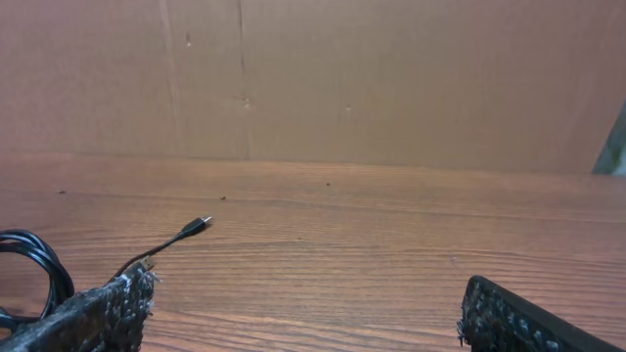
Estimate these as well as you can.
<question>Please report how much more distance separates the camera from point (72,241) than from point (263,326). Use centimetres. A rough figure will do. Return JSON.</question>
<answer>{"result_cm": 11}</answer>
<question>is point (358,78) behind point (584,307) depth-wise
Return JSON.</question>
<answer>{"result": true}</answer>
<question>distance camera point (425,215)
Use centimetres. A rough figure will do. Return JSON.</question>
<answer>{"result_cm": 46}</answer>
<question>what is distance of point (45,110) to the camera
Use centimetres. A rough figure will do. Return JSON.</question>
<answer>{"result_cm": 64}</answer>
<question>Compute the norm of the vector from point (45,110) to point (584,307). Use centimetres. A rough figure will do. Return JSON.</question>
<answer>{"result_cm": 92}</answer>
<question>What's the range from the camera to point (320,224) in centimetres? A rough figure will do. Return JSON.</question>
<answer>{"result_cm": 44}</answer>
